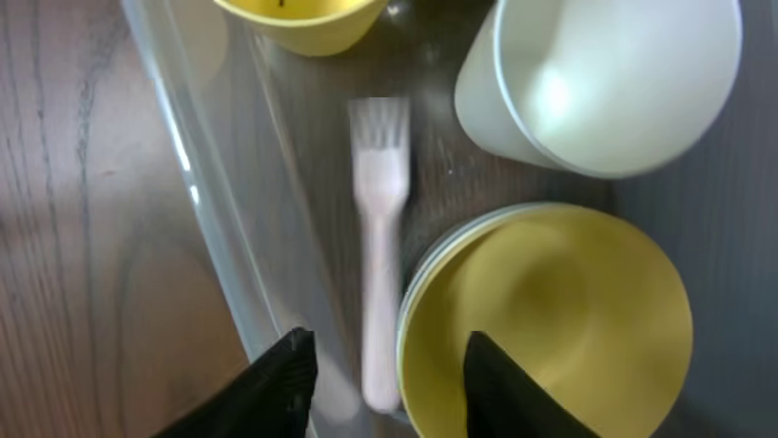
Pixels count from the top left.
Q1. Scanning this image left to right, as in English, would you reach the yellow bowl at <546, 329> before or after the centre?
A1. after

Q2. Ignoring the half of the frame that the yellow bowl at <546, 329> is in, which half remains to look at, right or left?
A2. left

